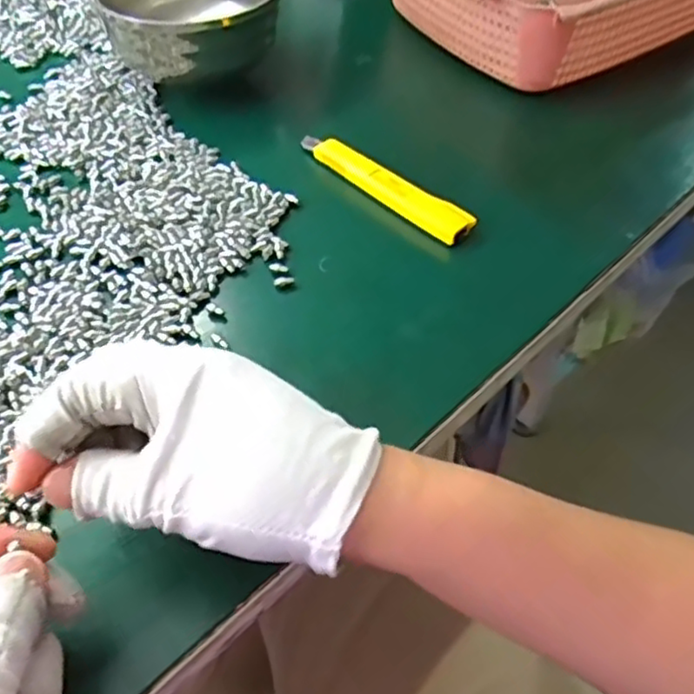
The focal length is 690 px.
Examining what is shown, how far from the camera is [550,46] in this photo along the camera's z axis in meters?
0.431

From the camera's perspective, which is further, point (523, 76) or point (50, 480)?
point (523, 76)

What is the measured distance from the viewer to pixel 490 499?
25.1cm

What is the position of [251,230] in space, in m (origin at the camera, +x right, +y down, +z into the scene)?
(-0.053, -0.065, 0.382)

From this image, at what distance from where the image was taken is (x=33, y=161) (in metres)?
0.421

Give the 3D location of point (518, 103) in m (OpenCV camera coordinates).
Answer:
(0.121, -0.171, 0.485)

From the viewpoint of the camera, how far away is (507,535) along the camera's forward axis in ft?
0.803

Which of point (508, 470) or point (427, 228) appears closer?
point (427, 228)

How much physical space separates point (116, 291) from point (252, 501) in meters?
0.171

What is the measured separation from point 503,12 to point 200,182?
0.716 feet

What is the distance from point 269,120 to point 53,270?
224mm

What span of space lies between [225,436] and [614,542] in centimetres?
15.2

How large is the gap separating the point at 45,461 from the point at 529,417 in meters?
1.025

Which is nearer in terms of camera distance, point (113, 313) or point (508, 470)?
point (113, 313)

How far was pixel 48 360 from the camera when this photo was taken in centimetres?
32.0

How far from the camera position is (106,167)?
41.4cm

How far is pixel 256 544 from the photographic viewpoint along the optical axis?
0.226 meters

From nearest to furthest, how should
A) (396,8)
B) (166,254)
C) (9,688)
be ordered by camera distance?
(9,688)
(166,254)
(396,8)

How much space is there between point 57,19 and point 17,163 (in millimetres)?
173

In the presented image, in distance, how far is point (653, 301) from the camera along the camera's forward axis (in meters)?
0.833

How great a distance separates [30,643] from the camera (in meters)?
0.195

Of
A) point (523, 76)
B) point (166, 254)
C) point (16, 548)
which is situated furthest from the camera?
point (523, 76)

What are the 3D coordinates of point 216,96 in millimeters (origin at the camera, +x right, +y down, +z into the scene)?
(-93, -180, 496)
